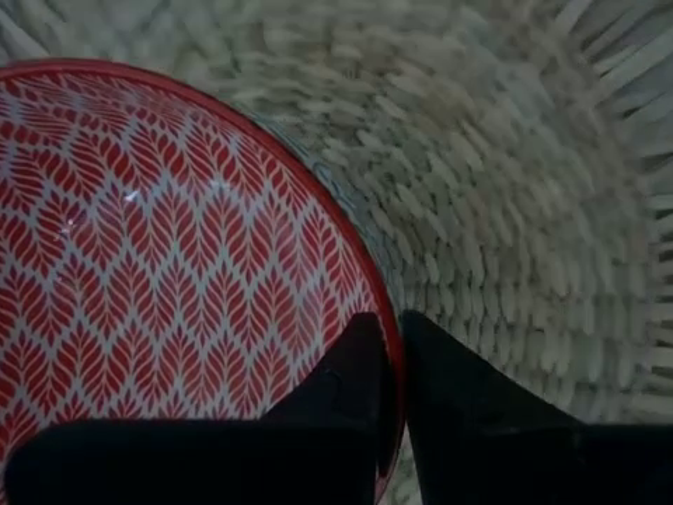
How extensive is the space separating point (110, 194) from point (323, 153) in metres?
0.063

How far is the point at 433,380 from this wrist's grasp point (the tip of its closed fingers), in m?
0.035

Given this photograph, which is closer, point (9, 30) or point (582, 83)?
point (582, 83)

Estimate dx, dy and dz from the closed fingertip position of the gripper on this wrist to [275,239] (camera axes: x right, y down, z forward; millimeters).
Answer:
(-31, -23, 11)

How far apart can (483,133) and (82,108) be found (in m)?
0.102

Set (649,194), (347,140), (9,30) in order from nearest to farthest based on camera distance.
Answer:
1. (649,194)
2. (347,140)
3. (9,30)

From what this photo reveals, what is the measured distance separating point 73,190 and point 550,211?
5.04 inches

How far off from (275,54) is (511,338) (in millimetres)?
116

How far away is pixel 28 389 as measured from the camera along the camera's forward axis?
0.125 meters

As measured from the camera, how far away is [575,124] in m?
0.118

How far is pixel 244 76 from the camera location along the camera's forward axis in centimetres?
15.3

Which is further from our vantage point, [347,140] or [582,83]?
[347,140]

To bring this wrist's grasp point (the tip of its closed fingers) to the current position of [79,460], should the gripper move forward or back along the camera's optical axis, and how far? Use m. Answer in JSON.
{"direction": "back", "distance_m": 0.074}

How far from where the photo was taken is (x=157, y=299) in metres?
0.130

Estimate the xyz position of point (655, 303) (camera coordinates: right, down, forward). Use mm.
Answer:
(85, 14, 117)

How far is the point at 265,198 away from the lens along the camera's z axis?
11.8 cm

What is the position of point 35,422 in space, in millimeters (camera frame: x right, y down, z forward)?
(-81, 46, 125)

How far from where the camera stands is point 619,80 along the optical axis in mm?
113

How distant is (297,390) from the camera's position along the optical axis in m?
0.067

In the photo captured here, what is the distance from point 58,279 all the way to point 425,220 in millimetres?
106

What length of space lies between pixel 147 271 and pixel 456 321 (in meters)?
0.092

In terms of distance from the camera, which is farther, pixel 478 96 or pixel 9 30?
pixel 9 30

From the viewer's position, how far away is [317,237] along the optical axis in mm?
118

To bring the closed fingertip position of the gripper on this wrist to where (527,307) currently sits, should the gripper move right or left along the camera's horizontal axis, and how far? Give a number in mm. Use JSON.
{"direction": "right", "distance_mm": 41}

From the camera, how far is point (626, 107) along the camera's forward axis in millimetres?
113

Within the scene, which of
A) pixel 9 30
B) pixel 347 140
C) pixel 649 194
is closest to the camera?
pixel 649 194

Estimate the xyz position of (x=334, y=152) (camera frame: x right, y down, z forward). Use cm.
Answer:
(-0.1, -3.2, 14.6)
